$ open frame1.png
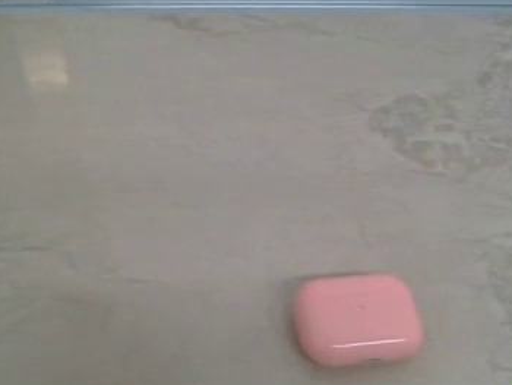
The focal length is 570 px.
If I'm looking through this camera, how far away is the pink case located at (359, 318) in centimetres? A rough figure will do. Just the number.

27

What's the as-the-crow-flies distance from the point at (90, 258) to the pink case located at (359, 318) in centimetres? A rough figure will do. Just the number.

15

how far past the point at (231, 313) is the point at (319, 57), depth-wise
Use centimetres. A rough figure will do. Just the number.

16

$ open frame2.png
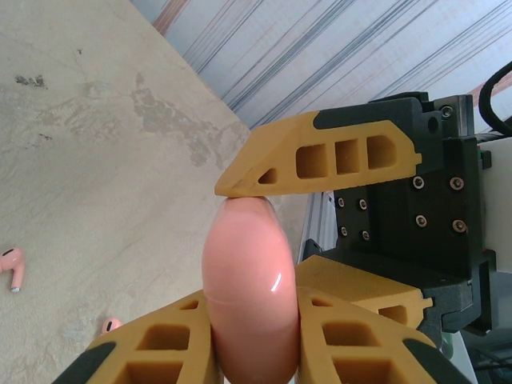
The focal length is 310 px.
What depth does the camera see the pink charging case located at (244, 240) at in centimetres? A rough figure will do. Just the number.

7

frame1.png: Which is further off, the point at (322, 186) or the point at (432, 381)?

point at (322, 186)

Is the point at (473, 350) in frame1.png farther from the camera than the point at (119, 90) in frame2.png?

Nope.

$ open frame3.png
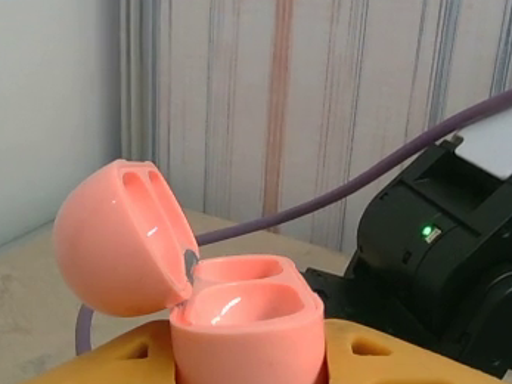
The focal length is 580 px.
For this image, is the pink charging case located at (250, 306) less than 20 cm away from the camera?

Yep.

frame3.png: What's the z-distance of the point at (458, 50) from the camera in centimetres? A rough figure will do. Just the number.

71

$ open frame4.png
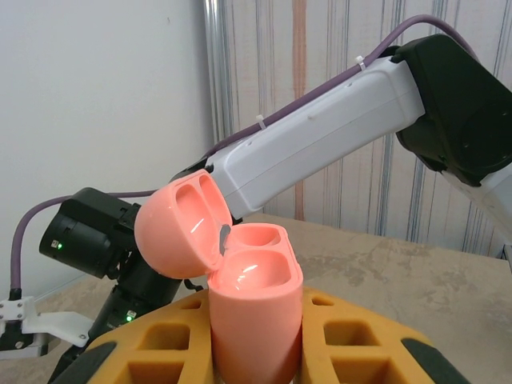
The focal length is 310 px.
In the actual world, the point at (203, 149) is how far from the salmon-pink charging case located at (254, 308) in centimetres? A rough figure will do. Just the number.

96

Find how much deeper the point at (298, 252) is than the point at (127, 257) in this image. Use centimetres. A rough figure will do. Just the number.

38

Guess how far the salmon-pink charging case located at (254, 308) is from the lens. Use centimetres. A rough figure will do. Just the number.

6

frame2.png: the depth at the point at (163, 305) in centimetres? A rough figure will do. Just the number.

32

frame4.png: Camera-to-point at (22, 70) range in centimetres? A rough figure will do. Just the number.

56

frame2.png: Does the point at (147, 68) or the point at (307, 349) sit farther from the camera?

point at (147, 68)

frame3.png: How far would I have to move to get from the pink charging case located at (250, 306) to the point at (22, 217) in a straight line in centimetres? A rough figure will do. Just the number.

89

